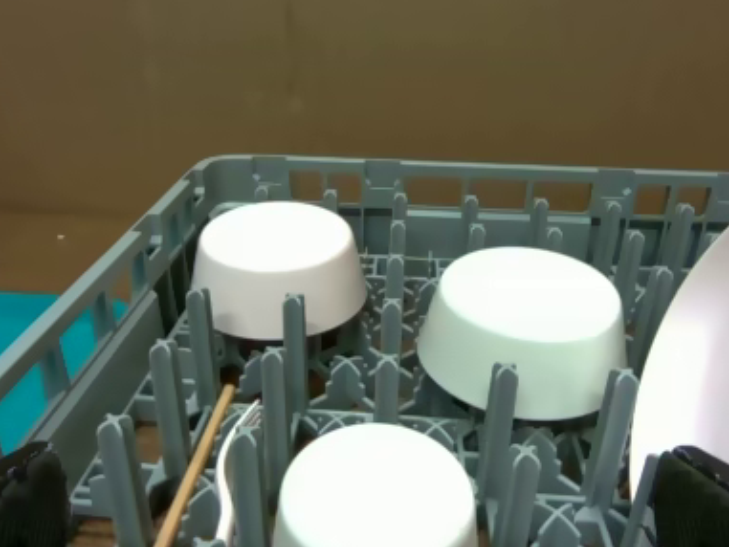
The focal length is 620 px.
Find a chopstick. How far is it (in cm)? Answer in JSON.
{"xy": [167, 532], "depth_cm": 27.4}
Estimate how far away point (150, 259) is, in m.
0.394
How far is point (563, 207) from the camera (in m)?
0.509
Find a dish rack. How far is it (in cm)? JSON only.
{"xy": [462, 203], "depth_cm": 50.9}
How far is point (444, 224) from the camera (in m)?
0.512
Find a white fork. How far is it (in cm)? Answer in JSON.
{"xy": [226, 517], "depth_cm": 25.7}
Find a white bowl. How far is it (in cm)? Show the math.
Position in the image: (525, 310)
Edges: (429, 309), (624, 355)
Span in the image = sqrt((624 - 429)**2 + (355 - 309)**2) = 200 px
Real span ~ 10.3 cm
Depth = focal length * real span / span in the image = 620 * 10.3 / 200 = 31.9 cm
